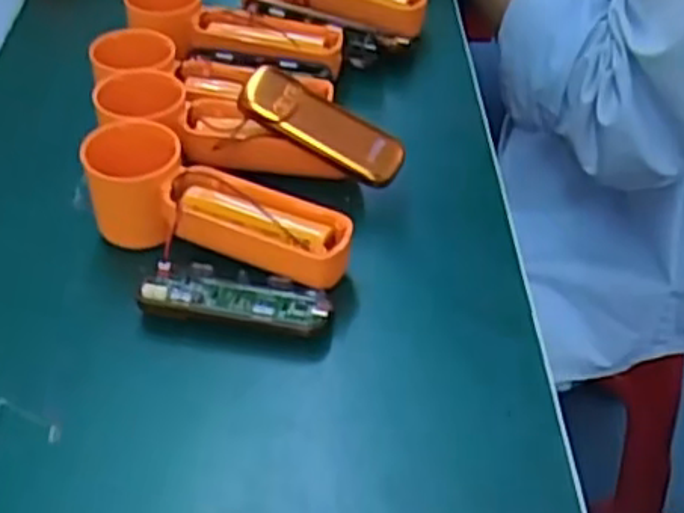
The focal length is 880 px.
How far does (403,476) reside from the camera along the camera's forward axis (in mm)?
316

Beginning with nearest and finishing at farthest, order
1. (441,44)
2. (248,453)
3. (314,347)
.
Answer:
(248,453), (314,347), (441,44)

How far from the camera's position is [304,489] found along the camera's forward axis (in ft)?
1.04

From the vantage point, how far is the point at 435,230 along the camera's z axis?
428 mm

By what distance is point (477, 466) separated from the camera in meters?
0.32

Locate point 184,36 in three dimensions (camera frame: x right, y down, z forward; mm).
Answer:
(-88, -123, 493)

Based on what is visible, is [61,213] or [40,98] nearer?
[61,213]

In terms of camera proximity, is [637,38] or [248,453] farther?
[637,38]

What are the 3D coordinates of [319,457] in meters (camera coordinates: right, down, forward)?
(-0.008, 0.074, 0.326)

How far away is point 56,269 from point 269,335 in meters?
0.12

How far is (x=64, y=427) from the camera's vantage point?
342mm

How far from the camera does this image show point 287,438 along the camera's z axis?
334 millimetres

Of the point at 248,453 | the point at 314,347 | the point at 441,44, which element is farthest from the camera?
the point at 441,44

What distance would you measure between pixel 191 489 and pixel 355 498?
6.0 cm

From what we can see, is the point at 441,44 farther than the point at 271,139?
Yes

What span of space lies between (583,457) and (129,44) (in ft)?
2.13

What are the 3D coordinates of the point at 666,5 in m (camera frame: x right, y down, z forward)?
(0.190, -0.147, 0.516)

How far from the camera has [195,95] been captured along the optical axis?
44.6 cm

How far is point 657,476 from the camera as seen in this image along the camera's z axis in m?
0.92

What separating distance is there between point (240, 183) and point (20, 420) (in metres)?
0.14

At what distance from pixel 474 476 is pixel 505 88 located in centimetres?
38.6

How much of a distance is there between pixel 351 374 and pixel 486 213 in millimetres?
122

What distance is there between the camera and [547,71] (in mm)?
585
